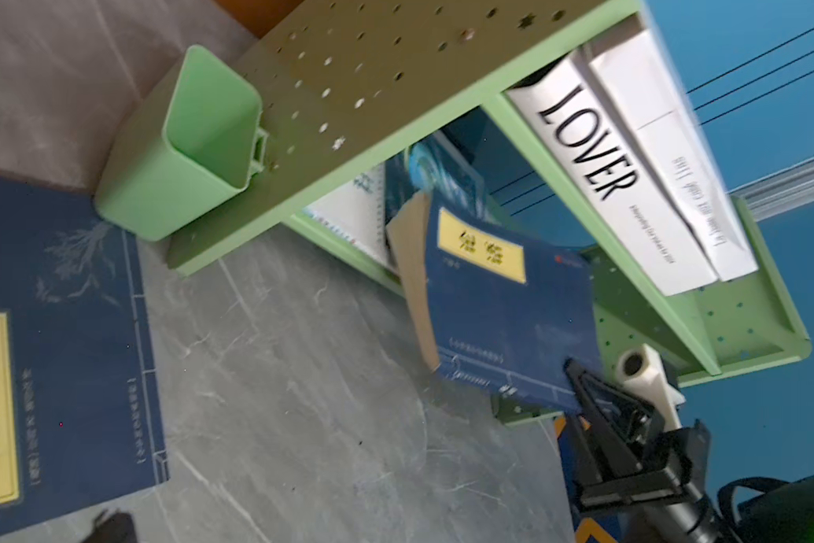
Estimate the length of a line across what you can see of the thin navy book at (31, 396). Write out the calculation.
Actual size ≈ 18.3 cm
Edge pixels: (30, 184), (33, 523)
Size in the image = √((33 - 30)² + (523 - 184)²) = 339 px
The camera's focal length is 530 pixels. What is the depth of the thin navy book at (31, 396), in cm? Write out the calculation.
Distance = focal length · actual size / size in the image = 530 · 18.3 / 339 = 28.6 cm
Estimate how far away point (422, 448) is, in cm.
57.1
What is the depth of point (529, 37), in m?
0.245
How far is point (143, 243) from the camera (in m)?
0.394
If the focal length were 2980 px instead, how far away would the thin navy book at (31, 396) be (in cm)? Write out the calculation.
Distance = focal length · actual size / size in the image = 2980 · 18.3 / 339 = 160.9 cm
